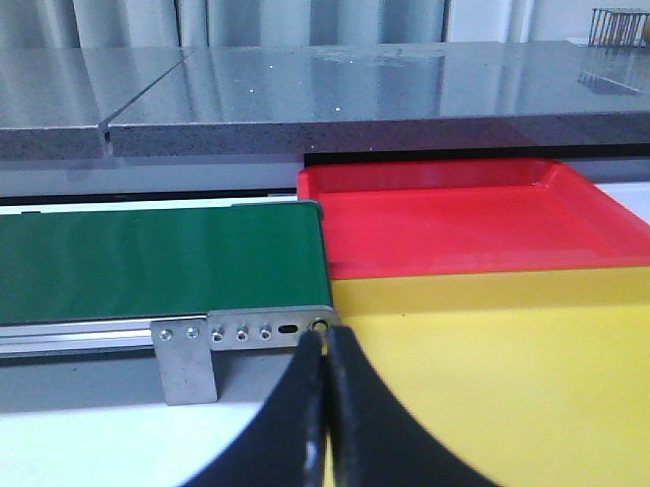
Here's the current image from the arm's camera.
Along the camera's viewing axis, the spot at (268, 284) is 33 cm out.
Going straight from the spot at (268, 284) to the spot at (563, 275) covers 24 cm.
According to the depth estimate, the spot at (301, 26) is 117 cm from the camera.
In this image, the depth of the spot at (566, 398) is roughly 33 cm.
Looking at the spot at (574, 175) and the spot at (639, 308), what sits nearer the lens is the spot at (639, 308).
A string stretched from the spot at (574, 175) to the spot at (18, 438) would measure 58 cm.
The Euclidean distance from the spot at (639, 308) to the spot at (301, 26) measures 98 cm.
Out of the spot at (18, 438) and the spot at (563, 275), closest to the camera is the spot at (18, 438).
